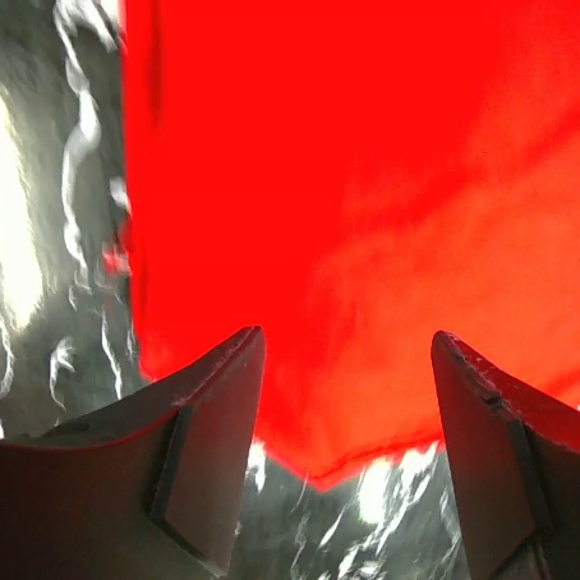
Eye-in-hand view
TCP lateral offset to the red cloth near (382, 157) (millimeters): 12 right
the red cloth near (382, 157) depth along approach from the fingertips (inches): 3.1
